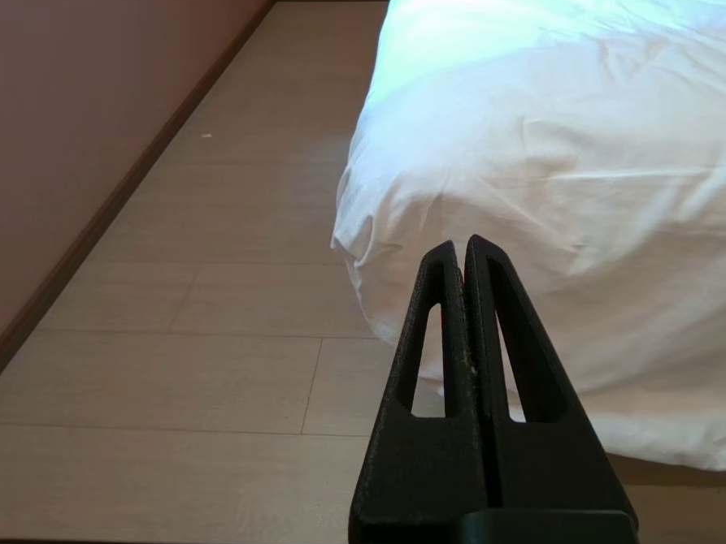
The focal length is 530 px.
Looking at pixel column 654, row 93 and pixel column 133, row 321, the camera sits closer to pixel column 654, row 93.
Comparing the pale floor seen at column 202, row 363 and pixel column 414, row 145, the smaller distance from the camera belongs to pixel column 414, row 145.
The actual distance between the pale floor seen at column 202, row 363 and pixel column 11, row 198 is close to 0.483m.
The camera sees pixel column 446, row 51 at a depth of 0.482m.
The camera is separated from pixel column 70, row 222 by 1.212m.
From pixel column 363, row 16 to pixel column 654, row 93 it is 2.130m.
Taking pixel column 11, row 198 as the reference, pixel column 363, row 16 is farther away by 1.219m.
